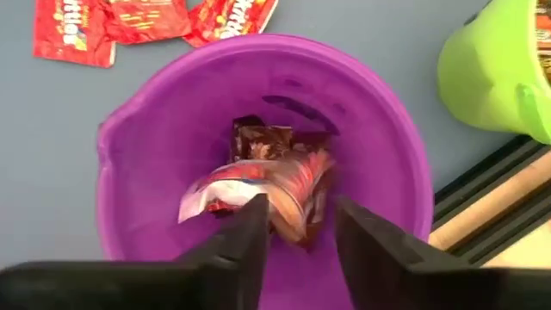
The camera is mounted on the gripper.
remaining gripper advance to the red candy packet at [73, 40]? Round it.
18 cm.
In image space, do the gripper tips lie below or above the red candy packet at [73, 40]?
Below.
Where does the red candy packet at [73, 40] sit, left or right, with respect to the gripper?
Left.
